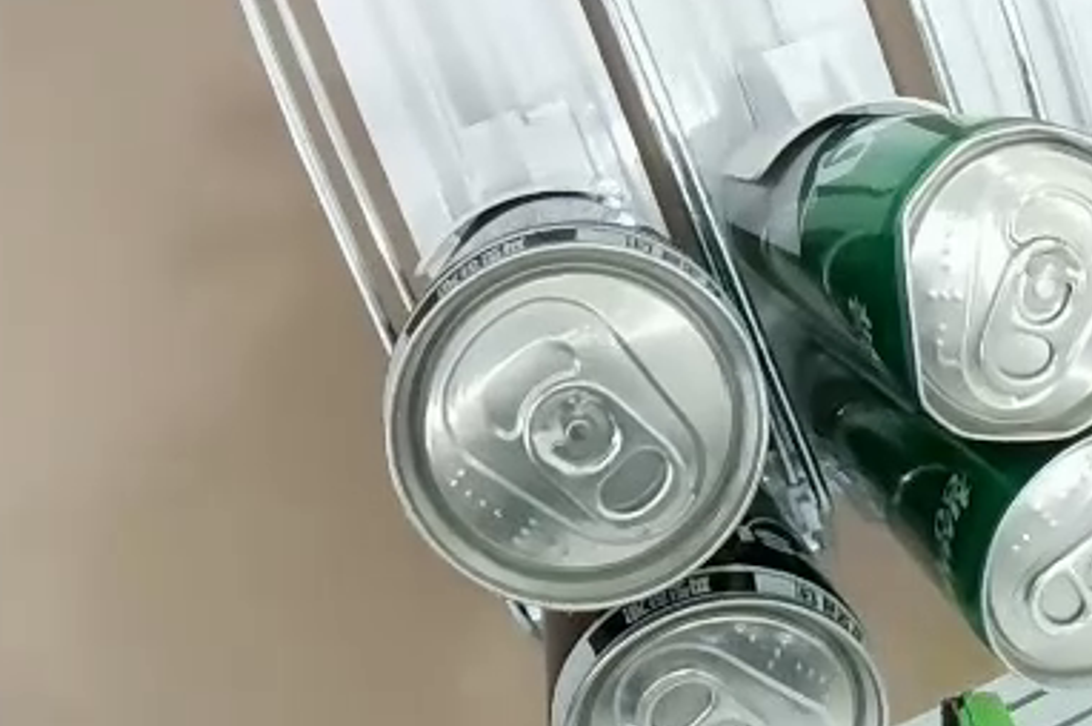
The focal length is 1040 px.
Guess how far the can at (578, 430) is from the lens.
~5.6 inches
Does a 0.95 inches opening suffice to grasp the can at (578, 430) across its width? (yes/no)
no
